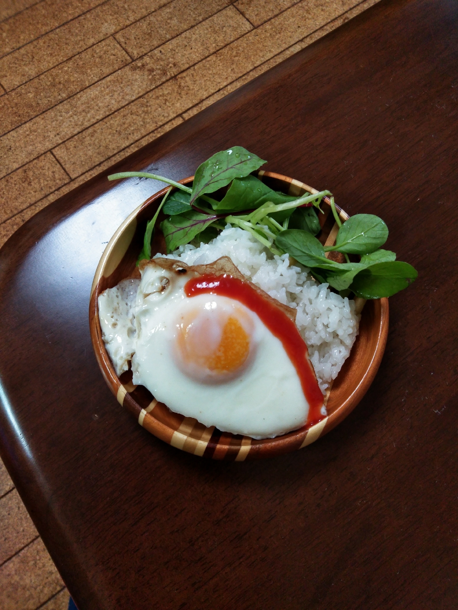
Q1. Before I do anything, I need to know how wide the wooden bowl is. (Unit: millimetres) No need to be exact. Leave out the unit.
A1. 152

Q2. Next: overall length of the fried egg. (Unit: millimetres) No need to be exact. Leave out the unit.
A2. 124

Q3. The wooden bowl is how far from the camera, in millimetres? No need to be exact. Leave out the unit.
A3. 353

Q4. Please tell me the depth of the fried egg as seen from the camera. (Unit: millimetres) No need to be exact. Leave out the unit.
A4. 348

